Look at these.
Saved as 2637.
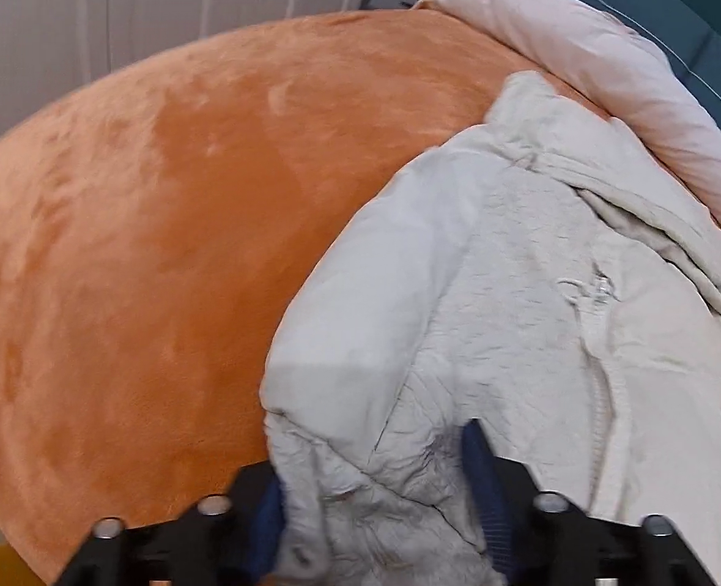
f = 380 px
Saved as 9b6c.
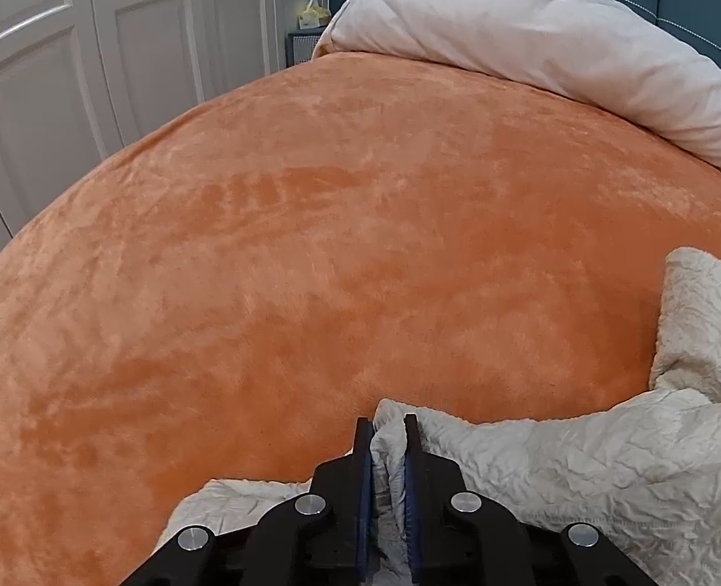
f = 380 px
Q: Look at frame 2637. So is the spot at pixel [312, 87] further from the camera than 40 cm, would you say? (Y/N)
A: N
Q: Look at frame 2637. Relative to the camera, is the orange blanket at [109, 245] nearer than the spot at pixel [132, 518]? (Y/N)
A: N
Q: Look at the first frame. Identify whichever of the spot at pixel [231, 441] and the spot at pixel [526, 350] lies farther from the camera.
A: I think the spot at pixel [526, 350].
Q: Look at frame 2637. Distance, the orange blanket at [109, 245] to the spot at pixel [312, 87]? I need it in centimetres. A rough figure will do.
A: Approximately 23 cm.
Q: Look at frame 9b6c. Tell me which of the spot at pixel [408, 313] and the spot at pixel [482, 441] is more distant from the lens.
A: The spot at pixel [408, 313] is the farther one.
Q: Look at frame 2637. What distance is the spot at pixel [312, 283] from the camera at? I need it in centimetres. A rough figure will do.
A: The depth is 14 cm.
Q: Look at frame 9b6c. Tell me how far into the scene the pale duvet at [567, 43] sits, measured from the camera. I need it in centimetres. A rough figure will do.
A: The pale duvet at [567, 43] sits about 45 cm away.
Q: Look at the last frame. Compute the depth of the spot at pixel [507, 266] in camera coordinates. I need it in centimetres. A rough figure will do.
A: Around 19 cm.
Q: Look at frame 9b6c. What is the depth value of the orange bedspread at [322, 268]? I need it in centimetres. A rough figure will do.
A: Roughly 18 cm from the viewpoint.
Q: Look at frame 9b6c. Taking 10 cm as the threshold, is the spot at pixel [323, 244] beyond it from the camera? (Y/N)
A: Y
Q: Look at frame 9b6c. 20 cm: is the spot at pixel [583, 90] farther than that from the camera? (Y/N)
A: Y
